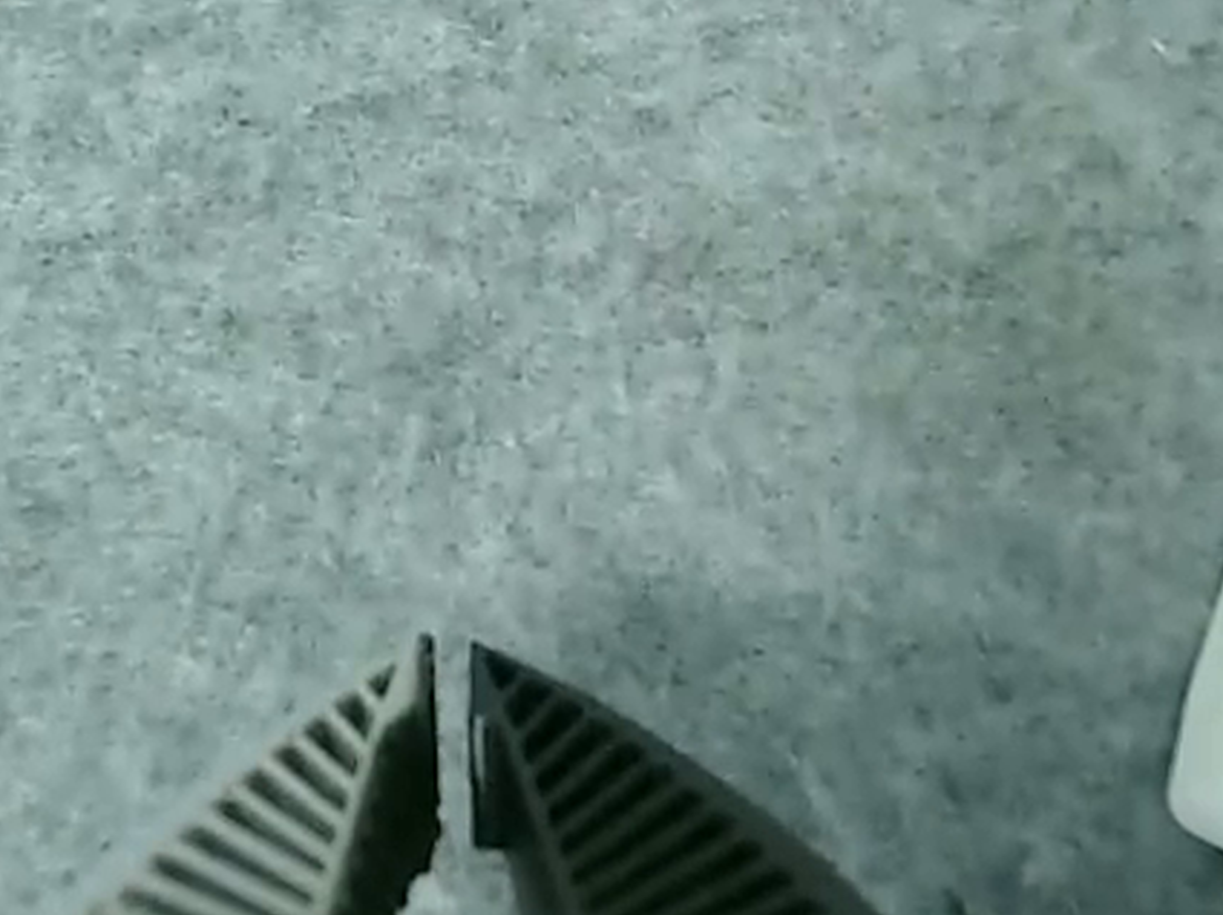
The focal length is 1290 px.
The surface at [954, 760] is zero centimetres above the floor.
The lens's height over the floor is sixteen centimetres.
